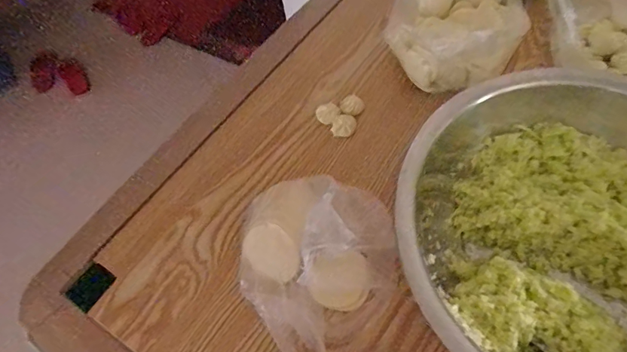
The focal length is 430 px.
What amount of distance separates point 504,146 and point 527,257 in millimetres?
121

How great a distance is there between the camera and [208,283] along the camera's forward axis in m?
0.463

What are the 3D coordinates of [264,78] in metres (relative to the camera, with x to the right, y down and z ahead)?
(-0.070, -0.143, 0.627)

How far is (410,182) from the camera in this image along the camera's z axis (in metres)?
0.384

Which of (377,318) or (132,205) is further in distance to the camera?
(132,205)

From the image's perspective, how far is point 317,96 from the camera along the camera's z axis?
1.929 ft

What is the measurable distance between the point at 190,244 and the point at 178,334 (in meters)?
0.094

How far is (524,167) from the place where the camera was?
44.1 centimetres

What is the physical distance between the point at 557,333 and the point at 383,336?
15.1cm

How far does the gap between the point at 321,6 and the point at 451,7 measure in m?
0.232

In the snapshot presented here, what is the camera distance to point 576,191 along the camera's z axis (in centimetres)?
39.9

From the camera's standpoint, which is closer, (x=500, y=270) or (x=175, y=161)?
(x=500, y=270)

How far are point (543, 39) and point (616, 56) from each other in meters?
0.108

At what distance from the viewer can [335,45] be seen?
25.27 inches

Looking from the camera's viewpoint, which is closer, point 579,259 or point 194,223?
point 579,259

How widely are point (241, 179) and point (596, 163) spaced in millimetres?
396

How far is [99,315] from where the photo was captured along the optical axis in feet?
1.515

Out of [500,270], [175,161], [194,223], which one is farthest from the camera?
[175,161]

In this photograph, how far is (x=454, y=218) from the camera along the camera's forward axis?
435 mm

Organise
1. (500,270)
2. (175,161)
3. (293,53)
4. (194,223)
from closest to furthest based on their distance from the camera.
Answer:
1. (500,270)
2. (194,223)
3. (175,161)
4. (293,53)

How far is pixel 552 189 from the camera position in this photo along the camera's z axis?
0.419 meters

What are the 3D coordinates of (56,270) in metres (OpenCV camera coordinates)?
(-0.282, 0.103, 0.509)

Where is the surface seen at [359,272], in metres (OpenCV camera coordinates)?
(0.044, 0.091, 0.408)
